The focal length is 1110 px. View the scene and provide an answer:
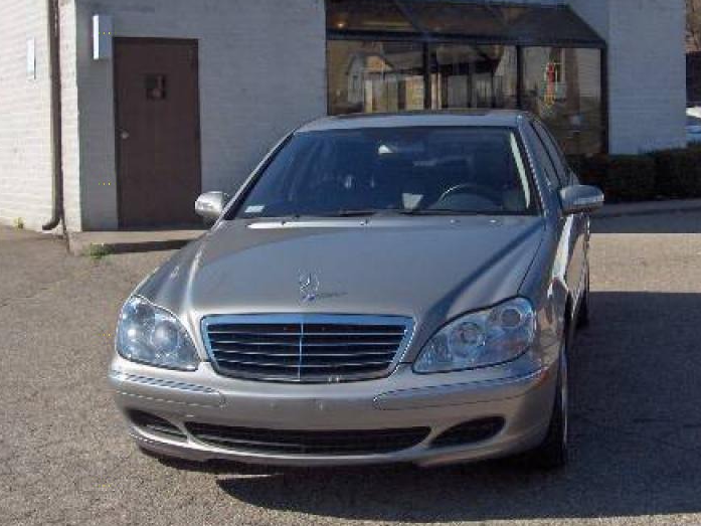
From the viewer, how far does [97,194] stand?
1389cm

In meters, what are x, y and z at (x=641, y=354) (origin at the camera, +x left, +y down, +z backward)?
(-1.91, 0.60, -7.24)

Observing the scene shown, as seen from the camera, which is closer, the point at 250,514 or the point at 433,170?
the point at 250,514

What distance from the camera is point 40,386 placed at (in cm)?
686

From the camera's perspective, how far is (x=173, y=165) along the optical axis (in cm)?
1433

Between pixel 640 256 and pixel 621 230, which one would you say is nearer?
pixel 640 256

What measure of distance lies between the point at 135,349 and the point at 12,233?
10.8m

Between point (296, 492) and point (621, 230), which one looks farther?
point (621, 230)

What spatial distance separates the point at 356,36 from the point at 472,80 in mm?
2236

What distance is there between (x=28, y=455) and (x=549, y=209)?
2868 millimetres

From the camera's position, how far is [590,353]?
734 cm

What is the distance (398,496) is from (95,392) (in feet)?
8.48

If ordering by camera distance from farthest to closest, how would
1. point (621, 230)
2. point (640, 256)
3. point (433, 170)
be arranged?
point (621, 230), point (640, 256), point (433, 170)

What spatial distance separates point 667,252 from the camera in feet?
39.1

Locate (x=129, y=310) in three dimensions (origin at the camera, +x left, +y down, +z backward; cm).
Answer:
(97, 21, -497)

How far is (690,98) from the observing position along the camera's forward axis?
4523 cm

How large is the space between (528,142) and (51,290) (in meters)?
5.68

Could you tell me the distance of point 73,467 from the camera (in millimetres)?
5327

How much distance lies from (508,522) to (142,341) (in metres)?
1.70

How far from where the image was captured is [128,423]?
484 cm

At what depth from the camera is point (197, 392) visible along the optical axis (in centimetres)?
448

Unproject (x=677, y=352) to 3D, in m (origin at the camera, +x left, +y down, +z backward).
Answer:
(-2.16, 0.59, -7.27)

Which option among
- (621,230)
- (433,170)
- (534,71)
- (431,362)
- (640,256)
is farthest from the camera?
(534,71)
